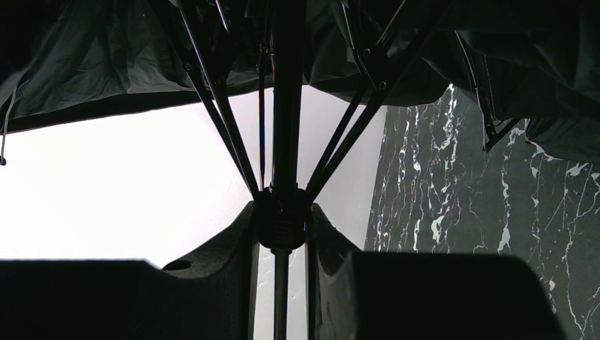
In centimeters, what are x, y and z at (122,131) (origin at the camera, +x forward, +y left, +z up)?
(70.0, 40.9, 9.6)

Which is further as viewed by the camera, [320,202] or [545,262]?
[320,202]

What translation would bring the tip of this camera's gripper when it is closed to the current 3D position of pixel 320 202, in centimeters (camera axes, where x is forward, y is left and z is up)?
(60.2, -5.6, -5.5)

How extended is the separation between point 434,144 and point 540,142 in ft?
0.67

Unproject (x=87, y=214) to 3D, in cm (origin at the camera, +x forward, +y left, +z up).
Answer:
(66.8, 46.8, -9.0)

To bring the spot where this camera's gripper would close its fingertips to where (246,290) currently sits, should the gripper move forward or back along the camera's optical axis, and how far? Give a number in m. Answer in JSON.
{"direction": "back", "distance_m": 0.051}

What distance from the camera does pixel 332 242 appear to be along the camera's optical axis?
94mm

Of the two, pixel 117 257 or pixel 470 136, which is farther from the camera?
pixel 117 257

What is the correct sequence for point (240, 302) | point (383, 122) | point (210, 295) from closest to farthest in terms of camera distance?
point (210, 295)
point (240, 302)
point (383, 122)

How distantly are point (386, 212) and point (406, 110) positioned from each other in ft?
0.74

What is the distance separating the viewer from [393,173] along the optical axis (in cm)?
65.2

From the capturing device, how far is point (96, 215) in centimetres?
67.0

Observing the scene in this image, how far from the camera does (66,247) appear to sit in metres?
0.65

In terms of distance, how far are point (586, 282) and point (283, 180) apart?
0.965 ft

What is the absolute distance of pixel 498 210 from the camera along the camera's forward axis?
36.2 cm

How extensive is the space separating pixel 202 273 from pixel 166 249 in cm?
69.6

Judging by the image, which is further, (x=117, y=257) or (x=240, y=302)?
(x=117, y=257)

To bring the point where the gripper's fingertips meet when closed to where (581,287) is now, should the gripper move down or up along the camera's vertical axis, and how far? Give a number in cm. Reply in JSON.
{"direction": "down", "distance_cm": 7.9}

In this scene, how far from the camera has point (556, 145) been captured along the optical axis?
0.30 metres

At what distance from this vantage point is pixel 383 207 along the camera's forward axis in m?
0.66

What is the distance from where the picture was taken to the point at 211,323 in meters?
0.06

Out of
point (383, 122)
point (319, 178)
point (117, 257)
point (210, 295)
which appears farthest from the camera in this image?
point (383, 122)

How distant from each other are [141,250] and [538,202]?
712 millimetres

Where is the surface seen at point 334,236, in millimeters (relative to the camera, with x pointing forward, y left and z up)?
(99, -11, -20)

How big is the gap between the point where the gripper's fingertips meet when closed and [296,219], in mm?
19

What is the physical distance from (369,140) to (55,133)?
2.411 ft

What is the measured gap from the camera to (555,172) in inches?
12.06
